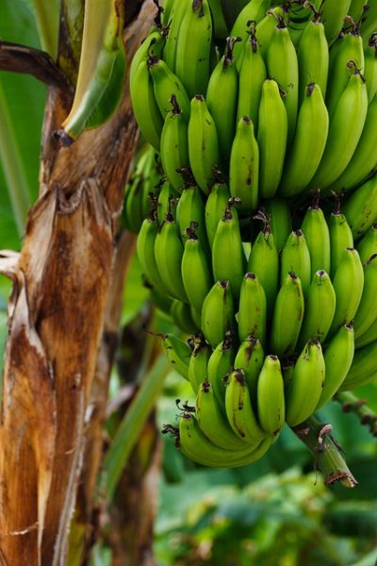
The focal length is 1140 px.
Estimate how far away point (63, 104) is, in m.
1.741
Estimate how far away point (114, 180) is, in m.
1.773
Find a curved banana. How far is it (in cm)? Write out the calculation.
Location: (271, 138)
Opposite edges: (270, 197), (273, 80)
Size in pixels = √((273 - 270)² + (197 - 80)²) = 117 px
True size ≈ 14.4 cm
Distance from the camera = focal length · true size / size in pixels = 1140 · 14.4 / 117 = 140.3 cm
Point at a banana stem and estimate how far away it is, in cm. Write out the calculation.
Location: (325, 452)
Opposite edges: (304, 421), (348, 487)
Size in pixels = √((348 - 304)² + (487 - 421)²) = 79 px
True size ≈ 9.6 cm
Distance from the camera = focal length · true size / size in pixels = 1140 · 9.6 / 79 = 138.5 cm
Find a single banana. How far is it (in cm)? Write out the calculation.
Location: (285, 71)
Opposite edges: (277, 18), (290, 144)
Size in pixels = √((290 - 277)² + (144 - 18)²) = 127 px
True size ≈ 15.6 cm
Distance from the camera = focal length · true size / size in pixels = 1140 · 15.6 / 127 = 140.0 cm
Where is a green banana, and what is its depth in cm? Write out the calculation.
Location: (343, 132)
Opposite edges: (323, 188), (362, 76)
Size in pixels = √((362 - 323)² + (188 - 76)²) = 119 px
True size ≈ 14.8 cm
Distance from the camera = focal length · true size / size in pixels = 1140 · 14.8 / 119 = 141.8 cm
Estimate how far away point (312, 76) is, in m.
1.420
